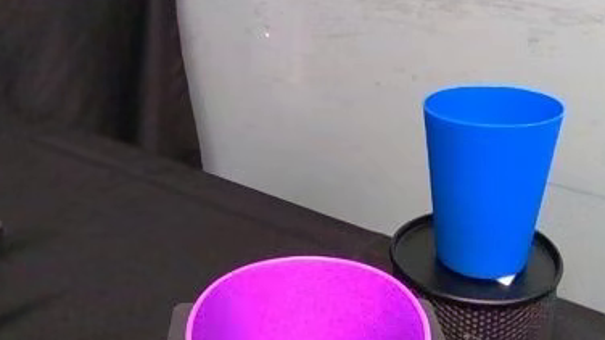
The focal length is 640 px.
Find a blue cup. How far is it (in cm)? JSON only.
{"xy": [491, 134], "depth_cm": 27.2}
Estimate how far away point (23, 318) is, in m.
0.450
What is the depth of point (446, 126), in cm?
28.5
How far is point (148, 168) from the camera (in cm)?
68.5
